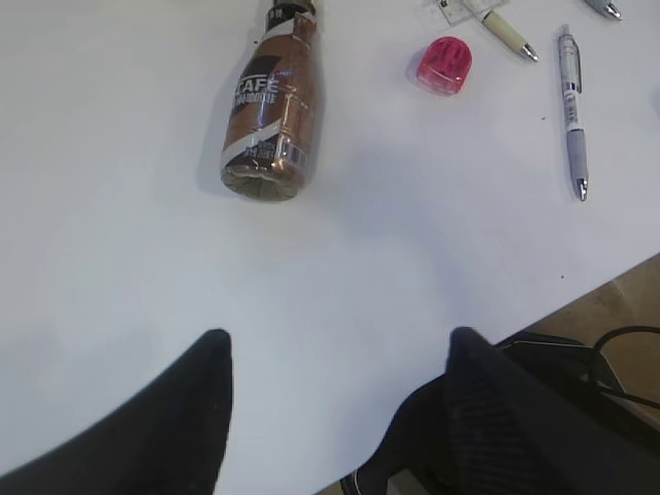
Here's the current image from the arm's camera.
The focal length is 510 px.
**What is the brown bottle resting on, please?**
On the white table.

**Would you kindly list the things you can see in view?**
I can see a brown bottle, a small red object, some pens, a white table, a black cable and dark gripper fingers.

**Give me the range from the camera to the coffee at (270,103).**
Around 33.2 cm

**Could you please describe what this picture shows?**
A white table seen from above holds a brown bottle, a small red object and several pens, with dark gripper fingers at the bottom edge and a black item beyond the table.

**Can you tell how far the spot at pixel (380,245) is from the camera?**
Around 37.2 cm

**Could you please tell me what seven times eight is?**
Seven times eight is fifty-six.

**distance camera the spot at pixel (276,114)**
Around 33.0 cm

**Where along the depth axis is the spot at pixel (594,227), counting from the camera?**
Around 38.2 cm

